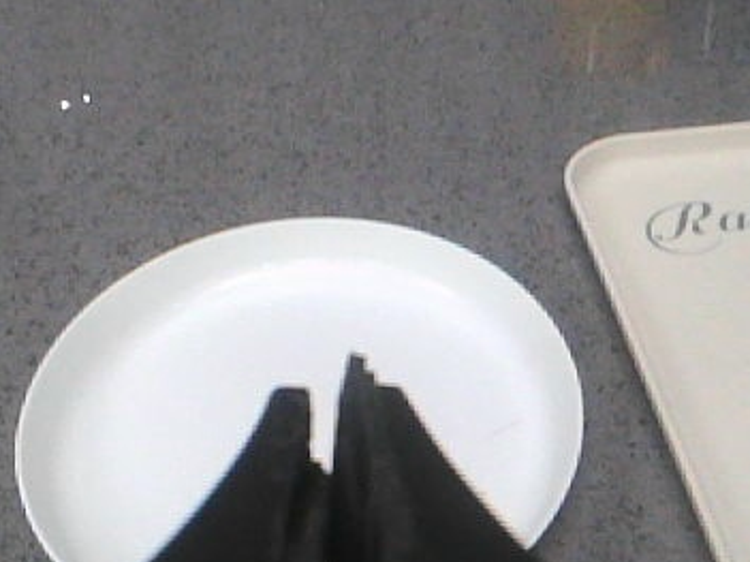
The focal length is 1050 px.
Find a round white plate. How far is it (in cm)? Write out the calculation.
Position in the image: (148, 396)
Opposite edges: (18, 432), (571, 360)
Size in pixels = √((571 − 18)² + (432 − 360)²) = 558 px
Physical size ≈ 18.7 cm
Depth = focal length × physical size ÷ size in pixels = 1050 × 18.7 ÷ 558 = 35.2 cm
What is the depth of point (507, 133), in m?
0.500
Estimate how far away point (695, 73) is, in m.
0.529
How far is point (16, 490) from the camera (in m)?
0.355
